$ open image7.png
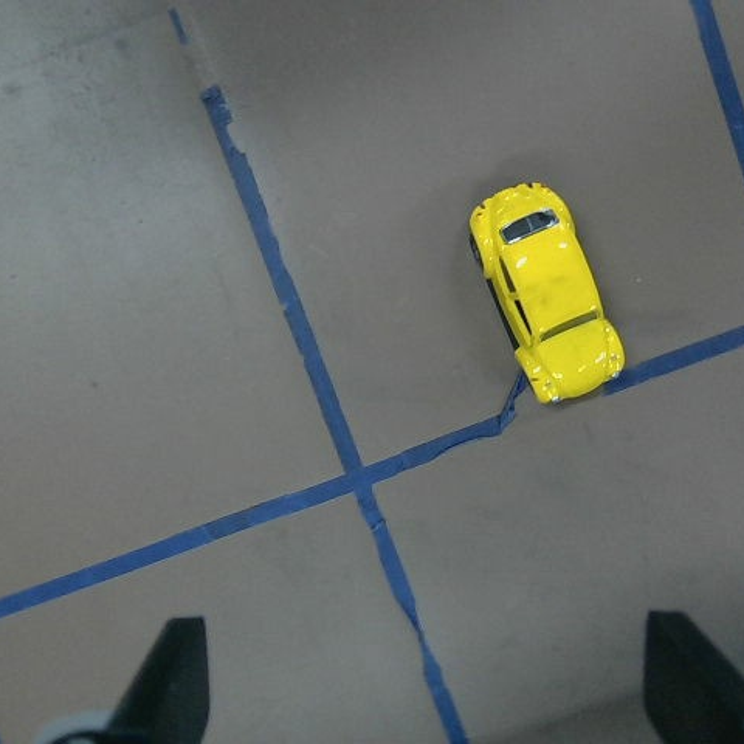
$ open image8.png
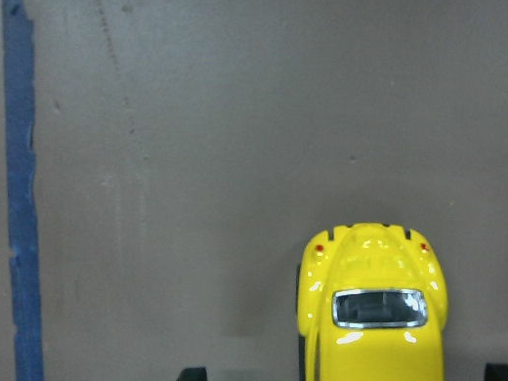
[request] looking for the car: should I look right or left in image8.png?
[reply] right
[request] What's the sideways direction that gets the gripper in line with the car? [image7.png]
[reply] right
